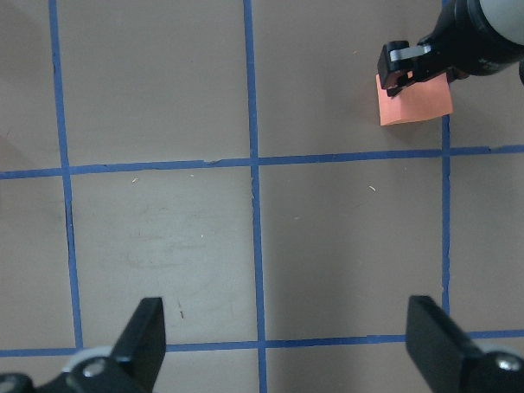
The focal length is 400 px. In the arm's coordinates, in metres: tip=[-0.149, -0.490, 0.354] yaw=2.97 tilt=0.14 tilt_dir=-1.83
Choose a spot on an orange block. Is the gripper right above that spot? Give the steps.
Orange block: pixel (423, 101)
Going straight down, the gripper lands at: (268, 219)
Offset right in the image ≈ 0.172 m
Offset up in the image ≈ 0.133 m
Image right, in the arm's axes = (cos(yaw), sin(yaw)) = (cos(2.97), sin(2.97)) = (-0.985, 0.171)
Image up, in the arm's axes = (-sin(yaw), cos(yaw)) = (-0.171, -0.985)
Move = offset right * image right + offset up * image up = 0.172 * (-0.985, 0.171) + 0.133 * (-0.171, -0.985) = (-0.192, -0.102) m
Goal = tip + move = (-0.149, -0.490) + (-0.192, -0.102) = (-0.341, -0.592) m
Length of the move = sqrt((-0.192)^2 + (-0.102)^2) = 0.217 m
Lined up (within 0.02 m)? 0.217 >= 0.02, so no
